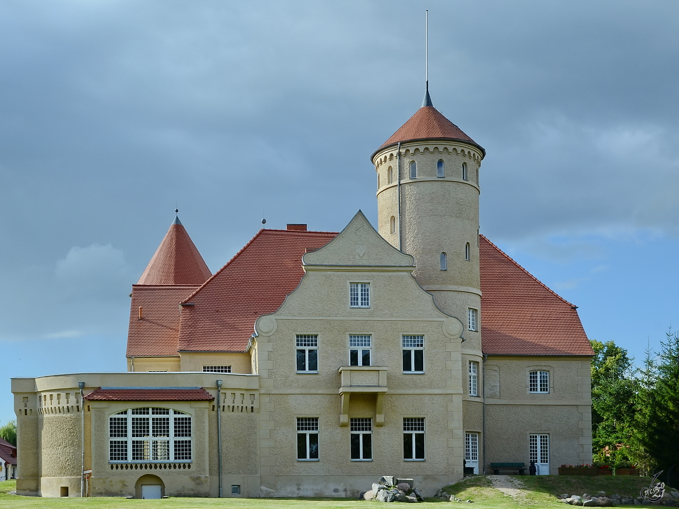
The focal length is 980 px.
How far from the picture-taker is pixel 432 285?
4300 centimetres

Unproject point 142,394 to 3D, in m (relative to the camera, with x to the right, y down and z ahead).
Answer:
(-7.51, 5.35, 37.28)

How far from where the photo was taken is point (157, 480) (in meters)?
36.9

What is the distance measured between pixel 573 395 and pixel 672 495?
7582mm

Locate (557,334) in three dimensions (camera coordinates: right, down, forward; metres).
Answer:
(10.22, 3.76, 45.84)

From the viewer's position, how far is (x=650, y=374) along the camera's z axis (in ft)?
169

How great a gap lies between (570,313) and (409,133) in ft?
38.6

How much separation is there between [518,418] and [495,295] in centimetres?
642

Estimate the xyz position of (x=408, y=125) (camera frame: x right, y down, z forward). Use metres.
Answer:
(3.22, -6.01, 45.34)

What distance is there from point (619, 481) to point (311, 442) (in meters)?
12.4

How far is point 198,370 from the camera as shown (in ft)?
139

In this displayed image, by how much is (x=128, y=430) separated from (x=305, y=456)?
23.9 ft

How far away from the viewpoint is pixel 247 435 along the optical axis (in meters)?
39.0

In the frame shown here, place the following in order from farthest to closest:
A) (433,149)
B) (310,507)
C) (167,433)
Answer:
(433,149) > (167,433) > (310,507)

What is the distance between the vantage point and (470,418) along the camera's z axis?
43156 mm

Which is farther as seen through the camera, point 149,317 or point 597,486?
point 149,317

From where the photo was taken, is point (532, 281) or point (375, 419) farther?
point (532, 281)

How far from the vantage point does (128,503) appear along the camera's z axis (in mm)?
32094

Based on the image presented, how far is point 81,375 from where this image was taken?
38000mm

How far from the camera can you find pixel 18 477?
38656 millimetres

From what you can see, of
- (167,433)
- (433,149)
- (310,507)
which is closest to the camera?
(310,507)

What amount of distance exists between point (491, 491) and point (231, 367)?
41.4ft

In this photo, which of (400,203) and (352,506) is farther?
(400,203)
